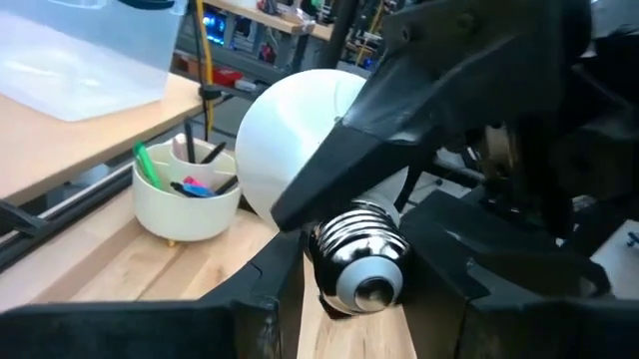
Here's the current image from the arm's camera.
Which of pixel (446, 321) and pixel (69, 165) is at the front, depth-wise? Pixel (446, 321).
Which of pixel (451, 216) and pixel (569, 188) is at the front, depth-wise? Pixel (569, 188).
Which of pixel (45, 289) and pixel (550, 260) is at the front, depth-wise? Pixel (550, 260).
